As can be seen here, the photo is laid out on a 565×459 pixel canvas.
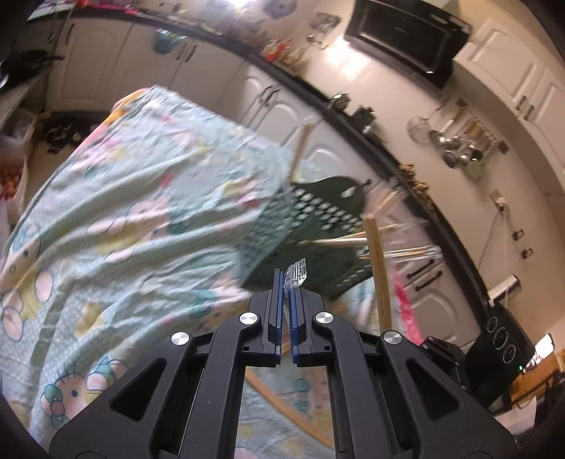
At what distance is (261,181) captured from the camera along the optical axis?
43.9 centimetres

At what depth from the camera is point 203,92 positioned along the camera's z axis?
122.8 cm

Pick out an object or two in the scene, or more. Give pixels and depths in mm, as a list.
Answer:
- black countertop (348,127): 807 mm

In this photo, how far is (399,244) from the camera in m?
0.74

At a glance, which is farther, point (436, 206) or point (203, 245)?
point (436, 206)

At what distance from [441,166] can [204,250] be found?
1.33 meters

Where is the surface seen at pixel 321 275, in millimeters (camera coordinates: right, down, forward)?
(51, 66, 277)

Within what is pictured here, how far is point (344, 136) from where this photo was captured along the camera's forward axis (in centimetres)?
82.9

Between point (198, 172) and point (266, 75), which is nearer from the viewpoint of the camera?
point (198, 172)

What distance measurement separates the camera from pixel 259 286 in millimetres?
270

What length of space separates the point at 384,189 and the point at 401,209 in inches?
4.10

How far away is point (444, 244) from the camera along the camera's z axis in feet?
2.00

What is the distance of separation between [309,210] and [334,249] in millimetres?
70

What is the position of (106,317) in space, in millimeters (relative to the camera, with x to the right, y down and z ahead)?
(-156, 83, 133)

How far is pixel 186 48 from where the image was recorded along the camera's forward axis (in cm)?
87.4

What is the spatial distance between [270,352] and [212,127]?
51.4 cm

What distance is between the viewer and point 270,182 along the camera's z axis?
0.46m

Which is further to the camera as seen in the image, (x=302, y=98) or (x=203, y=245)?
(x=302, y=98)
